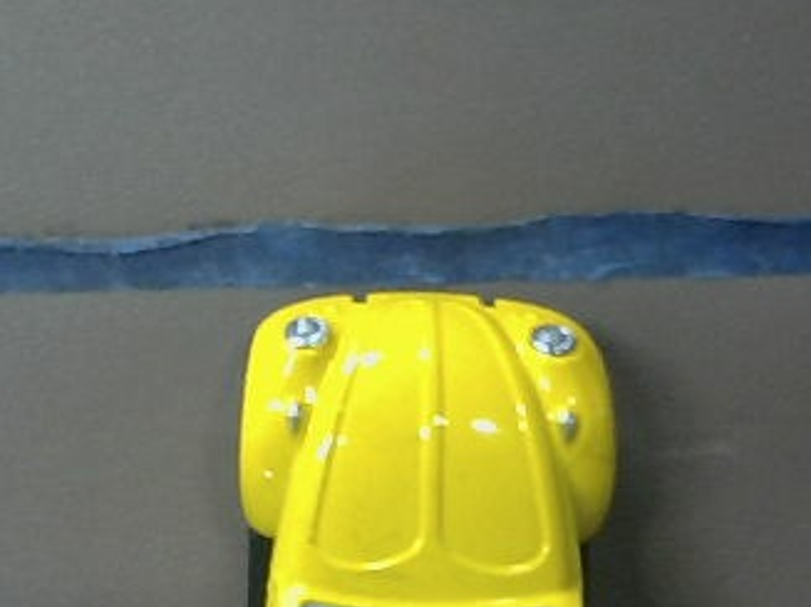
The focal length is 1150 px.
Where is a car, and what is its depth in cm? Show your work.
Position in the image: (427, 449)
Opposite edges: (244, 512), (583, 540)
Size in the image = sqrt((583 - 244)^2 + (540 - 512)^2) = 340 px
Physical size ≈ 4.0 cm
Distance = focal length * physical size / size in the image = 1150 * 4.0 / 340 = 13.5 cm
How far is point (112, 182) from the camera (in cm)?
16.4
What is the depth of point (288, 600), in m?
0.115
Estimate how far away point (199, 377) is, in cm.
16.4
